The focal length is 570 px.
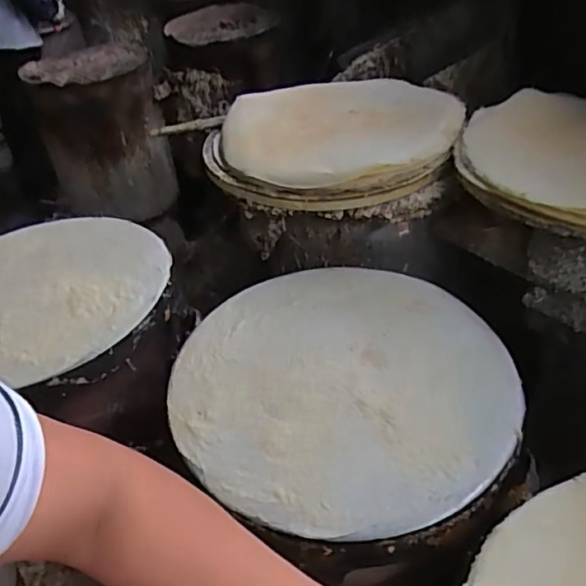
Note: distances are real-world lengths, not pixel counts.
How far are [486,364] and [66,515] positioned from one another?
434 mm

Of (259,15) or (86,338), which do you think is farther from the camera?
(259,15)

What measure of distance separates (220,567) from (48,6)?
2249 millimetres

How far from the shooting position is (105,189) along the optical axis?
1727 millimetres

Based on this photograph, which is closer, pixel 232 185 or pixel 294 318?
pixel 294 318

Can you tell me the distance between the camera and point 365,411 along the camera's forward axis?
0.572m

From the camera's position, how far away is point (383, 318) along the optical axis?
672mm

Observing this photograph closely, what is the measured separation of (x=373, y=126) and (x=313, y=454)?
52.3 centimetres

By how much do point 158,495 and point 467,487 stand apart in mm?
288

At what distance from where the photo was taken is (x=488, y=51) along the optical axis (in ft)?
3.619

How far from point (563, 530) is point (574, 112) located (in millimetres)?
572

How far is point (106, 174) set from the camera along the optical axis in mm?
1679

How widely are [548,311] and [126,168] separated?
1321 mm

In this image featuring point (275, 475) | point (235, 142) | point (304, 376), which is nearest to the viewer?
point (275, 475)

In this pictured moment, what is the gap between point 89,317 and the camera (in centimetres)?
73.3

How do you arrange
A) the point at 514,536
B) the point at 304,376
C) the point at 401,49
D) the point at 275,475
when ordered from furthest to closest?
the point at 401,49
the point at 304,376
the point at 275,475
the point at 514,536

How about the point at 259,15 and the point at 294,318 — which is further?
the point at 259,15

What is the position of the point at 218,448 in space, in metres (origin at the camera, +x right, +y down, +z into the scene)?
(-0.073, 0.152, 0.555)

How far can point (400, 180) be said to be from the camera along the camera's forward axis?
76.6cm

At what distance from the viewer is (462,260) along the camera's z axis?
0.809 m

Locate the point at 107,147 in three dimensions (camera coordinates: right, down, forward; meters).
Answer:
(-0.534, -0.418, 1.638)

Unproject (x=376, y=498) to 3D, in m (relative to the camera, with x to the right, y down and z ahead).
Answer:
(0.075, 0.183, 0.505)

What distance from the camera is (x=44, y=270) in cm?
81.8
